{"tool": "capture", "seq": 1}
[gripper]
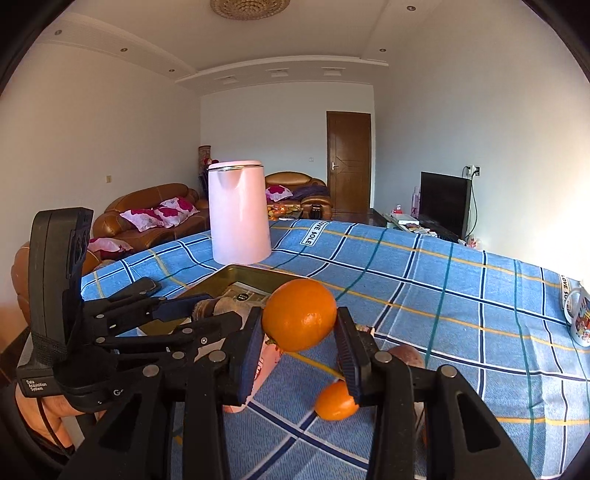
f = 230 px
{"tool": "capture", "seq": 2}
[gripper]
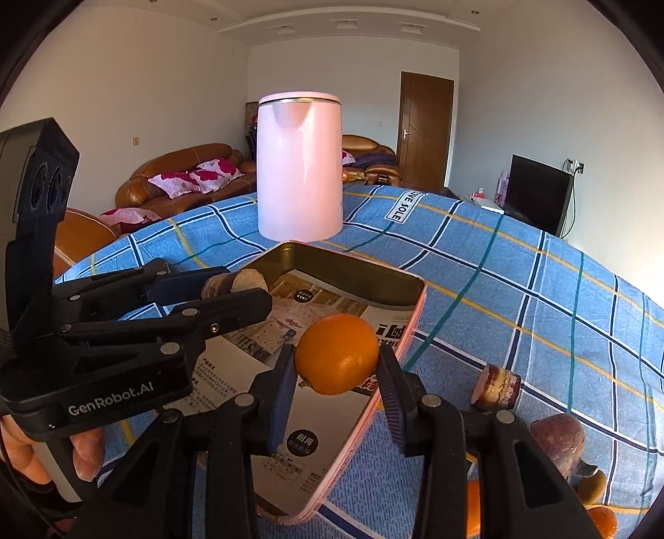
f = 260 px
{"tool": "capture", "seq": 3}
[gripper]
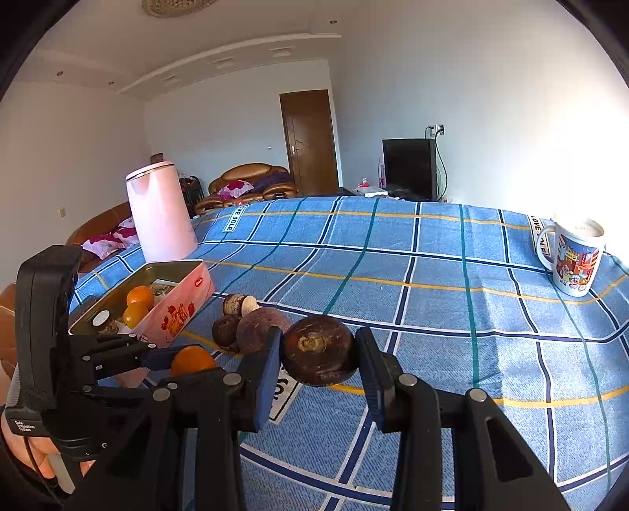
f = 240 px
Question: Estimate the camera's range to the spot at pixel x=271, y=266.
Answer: 1.2 feet

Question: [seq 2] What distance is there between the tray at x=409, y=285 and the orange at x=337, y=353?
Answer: 0.4 feet

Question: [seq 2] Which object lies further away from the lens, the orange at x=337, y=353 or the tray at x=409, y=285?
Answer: the tray

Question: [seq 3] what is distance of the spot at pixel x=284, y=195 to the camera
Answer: 10.9 feet

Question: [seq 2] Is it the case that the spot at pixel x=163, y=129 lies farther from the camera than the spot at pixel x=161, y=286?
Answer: yes

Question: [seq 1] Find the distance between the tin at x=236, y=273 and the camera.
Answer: 1.2 feet

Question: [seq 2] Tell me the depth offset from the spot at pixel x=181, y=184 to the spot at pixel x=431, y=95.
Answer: 4.1 feet

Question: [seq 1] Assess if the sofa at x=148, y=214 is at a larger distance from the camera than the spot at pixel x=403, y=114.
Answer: no

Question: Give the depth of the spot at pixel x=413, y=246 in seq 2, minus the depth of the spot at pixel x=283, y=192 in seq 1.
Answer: -10.4 feet

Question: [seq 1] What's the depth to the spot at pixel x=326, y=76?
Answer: 10.5 feet

